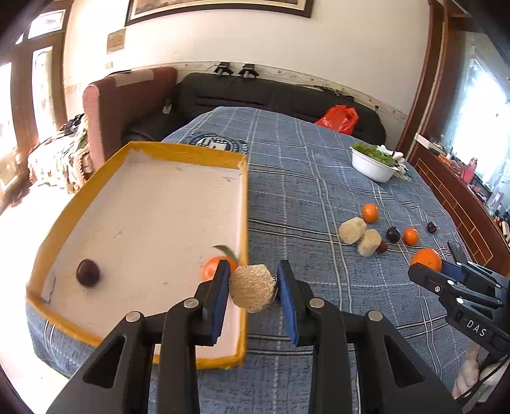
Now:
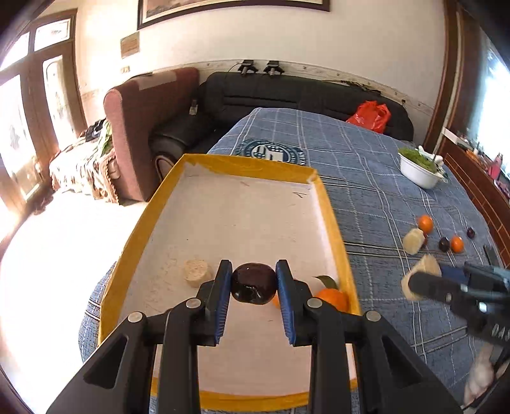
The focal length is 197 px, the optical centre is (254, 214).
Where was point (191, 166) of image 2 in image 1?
[135, 152]
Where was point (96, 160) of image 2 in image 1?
[71, 154]
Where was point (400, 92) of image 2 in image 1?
[374, 98]
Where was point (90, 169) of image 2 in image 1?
[66, 162]
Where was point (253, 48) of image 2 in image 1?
[232, 50]
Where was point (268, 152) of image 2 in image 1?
[212, 143]
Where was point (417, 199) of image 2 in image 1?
[367, 191]
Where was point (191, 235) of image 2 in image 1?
[121, 208]
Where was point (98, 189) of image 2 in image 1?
[71, 182]
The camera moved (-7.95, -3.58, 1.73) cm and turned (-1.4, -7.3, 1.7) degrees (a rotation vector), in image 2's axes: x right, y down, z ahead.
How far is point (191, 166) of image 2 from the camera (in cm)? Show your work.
Same point in image 1: (135, 152)
Lens distortion: too large to triangulate
Estimated depth ≈ 31.3 cm
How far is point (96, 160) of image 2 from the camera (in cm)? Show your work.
Same point in image 1: (71, 154)
Lens distortion: too large to triangulate
Estimated depth ≈ 115.2 cm
